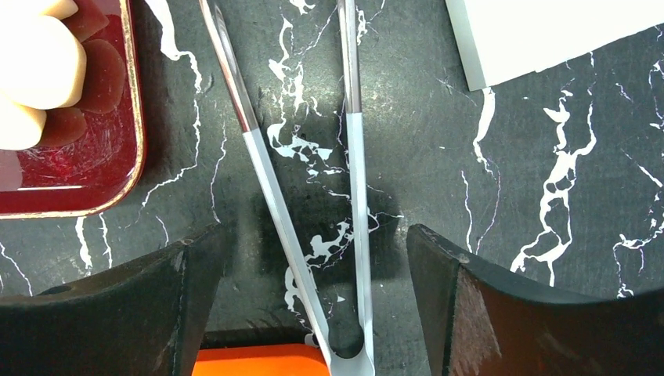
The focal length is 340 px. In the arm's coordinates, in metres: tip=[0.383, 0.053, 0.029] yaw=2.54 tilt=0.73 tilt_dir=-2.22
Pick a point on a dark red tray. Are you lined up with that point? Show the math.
Dark red tray: pixel (67, 180)
Where the gripper would land, going straight down: (314, 222)
Offset right in the image ≈ -0.112 m
Offset up in the image ≈ 0.023 m
Image right, in the arm's axes = (cos(yaw), sin(yaw)) = (cos(2.54), sin(2.54)) = (-0.824, 0.566)
Image up, in the arm's axes = (-sin(yaw), cos(yaw)) = (-0.566, -0.824)
Move = offset right × image right + offset up × image up = -0.112 × (-0.824, 0.566) + 0.023 × (-0.566, -0.824) = (0.079, -0.082) m
New position = tip + move = (0.383, 0.053) + (0.079, -0.082) = (0.462, -0.029) m
Distance to move = √(0.079² + (-0.082)²) = 0.114 m
Lined up (within 0.02 m)? 0.114 ≥ 0.02, so no
